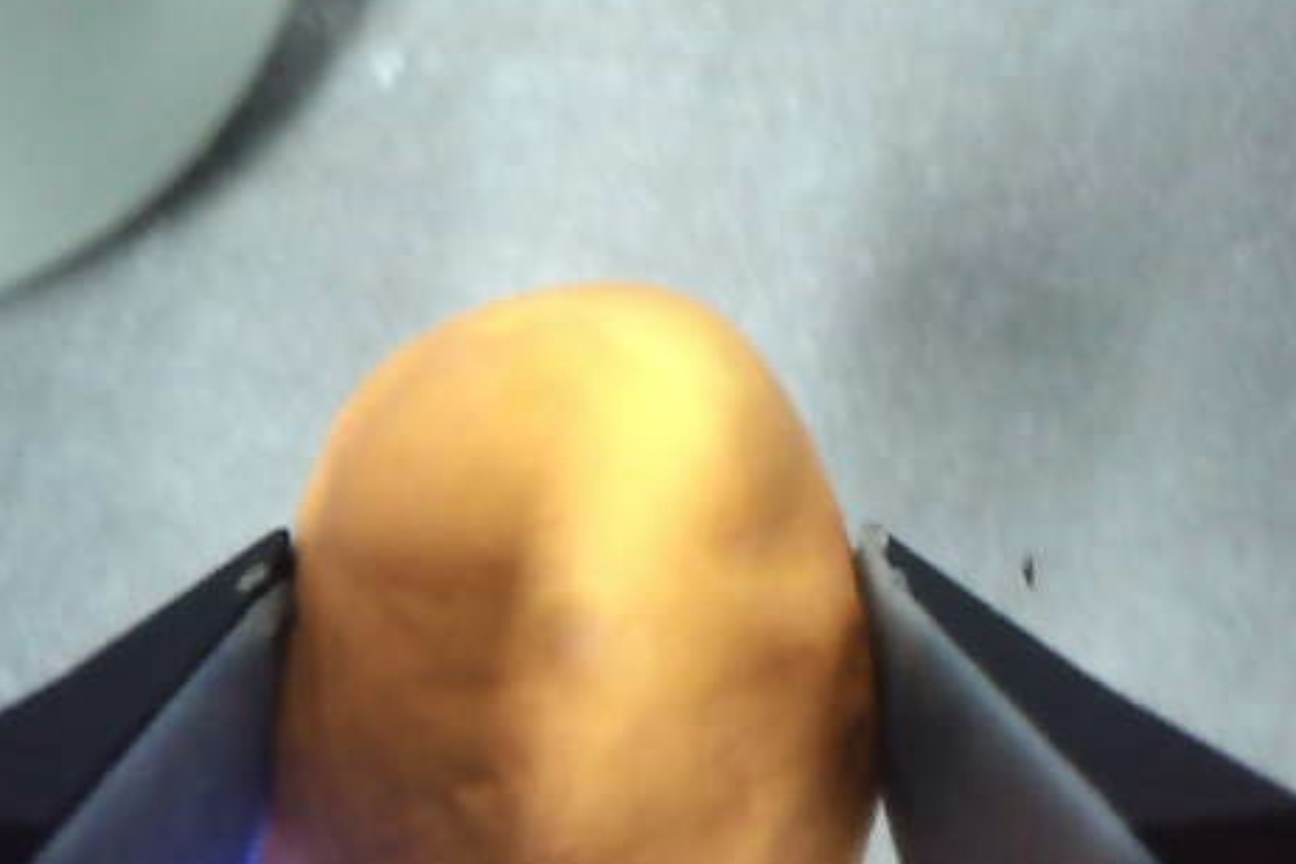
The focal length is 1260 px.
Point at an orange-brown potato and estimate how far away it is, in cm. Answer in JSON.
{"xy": [576, 652], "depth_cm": 9.4}
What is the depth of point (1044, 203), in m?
0.305
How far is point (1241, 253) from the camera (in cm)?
29.5
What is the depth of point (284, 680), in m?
0.118
